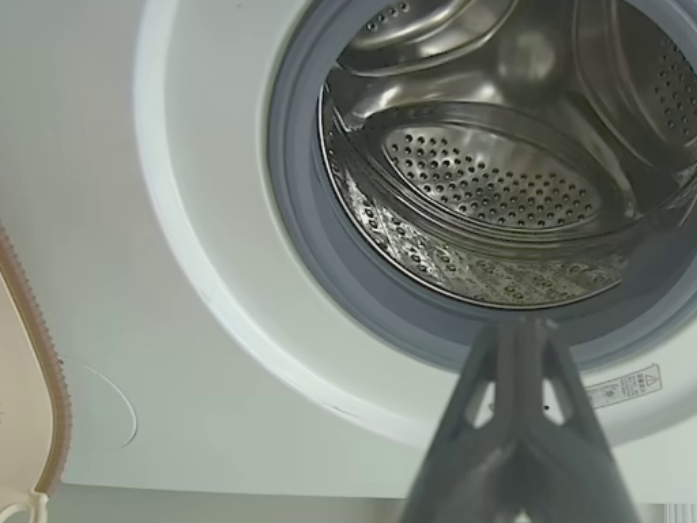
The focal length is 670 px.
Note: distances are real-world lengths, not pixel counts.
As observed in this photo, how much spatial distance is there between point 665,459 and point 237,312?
1.239ft

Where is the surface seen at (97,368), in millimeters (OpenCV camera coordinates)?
(-207, 92, 630)

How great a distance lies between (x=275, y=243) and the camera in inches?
21.22

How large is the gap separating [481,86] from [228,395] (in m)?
0.335

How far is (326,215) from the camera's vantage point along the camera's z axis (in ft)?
1.722

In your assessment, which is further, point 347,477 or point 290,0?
point 347,477

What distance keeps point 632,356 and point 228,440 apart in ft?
1.202

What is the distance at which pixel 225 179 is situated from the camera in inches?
20.51

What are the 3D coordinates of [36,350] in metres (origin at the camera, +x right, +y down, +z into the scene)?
(-0.220, 0.066, 0.549)

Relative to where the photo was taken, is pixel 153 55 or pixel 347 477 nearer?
pixel 153 55

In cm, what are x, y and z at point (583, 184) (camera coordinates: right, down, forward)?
(16.8, -5.8, 47.2)

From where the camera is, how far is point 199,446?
652mm

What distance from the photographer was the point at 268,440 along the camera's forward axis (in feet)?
2.052

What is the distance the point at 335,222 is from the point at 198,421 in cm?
23.5

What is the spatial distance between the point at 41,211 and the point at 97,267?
0.175 feet

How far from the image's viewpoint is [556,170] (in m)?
0.477

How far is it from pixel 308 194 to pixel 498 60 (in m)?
0.166

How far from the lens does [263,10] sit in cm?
45.5

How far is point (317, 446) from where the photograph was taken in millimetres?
614

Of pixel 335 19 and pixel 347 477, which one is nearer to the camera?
pixel 335 19

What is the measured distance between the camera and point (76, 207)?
54.5 cm
